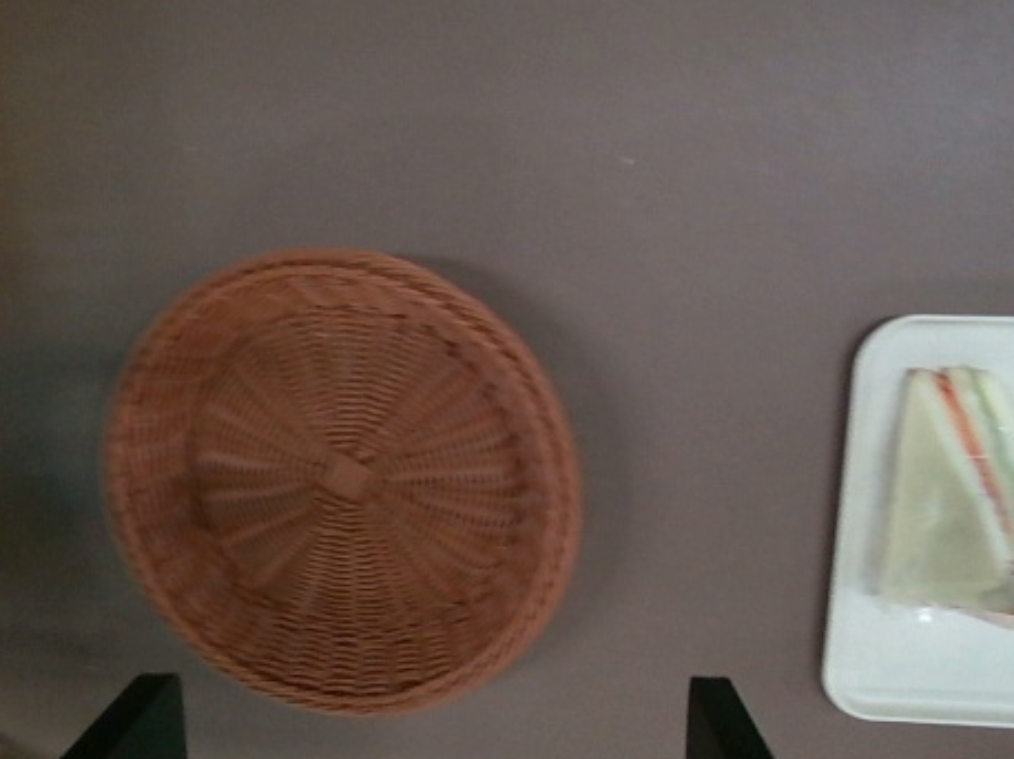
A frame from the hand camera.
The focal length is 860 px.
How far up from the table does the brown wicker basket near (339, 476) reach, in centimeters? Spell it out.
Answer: six centimetres
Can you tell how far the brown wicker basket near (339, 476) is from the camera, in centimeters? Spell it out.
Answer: fifty-five centimetres
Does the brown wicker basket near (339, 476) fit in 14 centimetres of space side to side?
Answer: no
